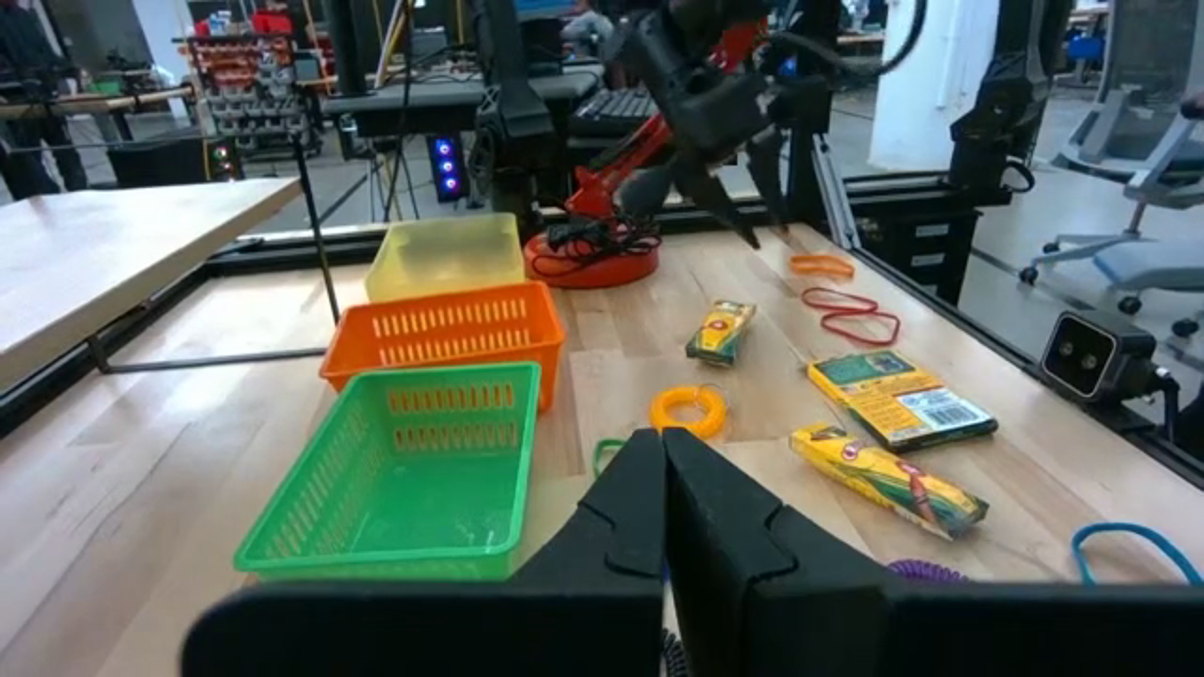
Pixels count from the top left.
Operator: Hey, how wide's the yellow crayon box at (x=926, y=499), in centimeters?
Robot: 2.5
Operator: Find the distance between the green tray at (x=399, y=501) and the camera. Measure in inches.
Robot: 13.6
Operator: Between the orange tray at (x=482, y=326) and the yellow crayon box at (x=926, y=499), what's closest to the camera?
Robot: yellow crayon box
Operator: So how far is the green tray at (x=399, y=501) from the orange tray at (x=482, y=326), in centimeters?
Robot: 16.9
